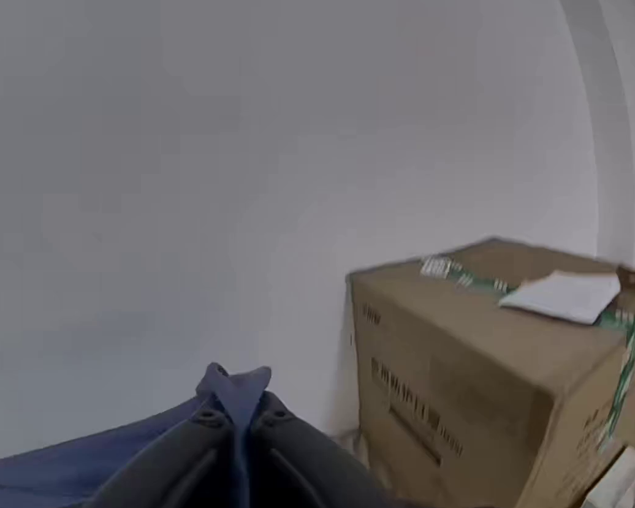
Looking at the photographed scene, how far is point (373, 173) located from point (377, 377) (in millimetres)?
513

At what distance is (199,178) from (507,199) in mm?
950

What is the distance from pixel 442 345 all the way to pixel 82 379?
813 mm

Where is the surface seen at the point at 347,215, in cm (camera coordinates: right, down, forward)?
(7.6, -9.5, 87.0)

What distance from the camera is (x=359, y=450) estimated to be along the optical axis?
3.152 ft

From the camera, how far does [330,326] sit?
2.979 feet

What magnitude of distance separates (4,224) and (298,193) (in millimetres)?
710

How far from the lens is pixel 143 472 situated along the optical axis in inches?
2.31

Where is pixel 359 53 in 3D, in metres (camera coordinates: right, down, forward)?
(0.129, -0.508, 0.806)

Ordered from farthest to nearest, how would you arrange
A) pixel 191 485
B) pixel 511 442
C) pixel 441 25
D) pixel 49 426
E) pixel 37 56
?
pixel 441 25
pixel 49 426
pixel 37 56
pixel 511 442
pixel 191 485

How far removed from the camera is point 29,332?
2.035ft

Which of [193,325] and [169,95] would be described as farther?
[193,325]

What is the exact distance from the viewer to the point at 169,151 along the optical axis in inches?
27.26

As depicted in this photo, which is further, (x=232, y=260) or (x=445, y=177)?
(x=445, y=177)

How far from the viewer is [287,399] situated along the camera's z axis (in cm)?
89.9

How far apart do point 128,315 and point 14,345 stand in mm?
327

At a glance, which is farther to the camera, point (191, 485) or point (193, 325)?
point (193, 325)

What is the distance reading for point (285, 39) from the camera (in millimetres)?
737

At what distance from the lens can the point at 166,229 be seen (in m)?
0.718

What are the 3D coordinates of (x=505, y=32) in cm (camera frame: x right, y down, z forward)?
(69.2, -73.8, 95.2)

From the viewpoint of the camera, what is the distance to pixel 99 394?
0.708 m

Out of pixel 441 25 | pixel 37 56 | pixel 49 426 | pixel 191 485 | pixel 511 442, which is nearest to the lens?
pixel 191 485

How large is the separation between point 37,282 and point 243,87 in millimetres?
667
